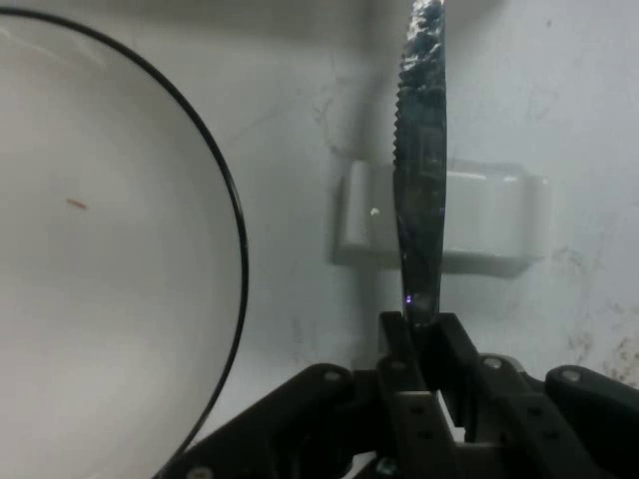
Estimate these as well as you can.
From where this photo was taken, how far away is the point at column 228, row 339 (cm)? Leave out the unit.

21

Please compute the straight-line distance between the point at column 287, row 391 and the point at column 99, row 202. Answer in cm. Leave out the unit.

13

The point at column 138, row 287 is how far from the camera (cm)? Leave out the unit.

22

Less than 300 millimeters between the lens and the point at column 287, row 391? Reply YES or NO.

YES

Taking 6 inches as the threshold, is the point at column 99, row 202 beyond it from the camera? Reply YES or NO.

YES

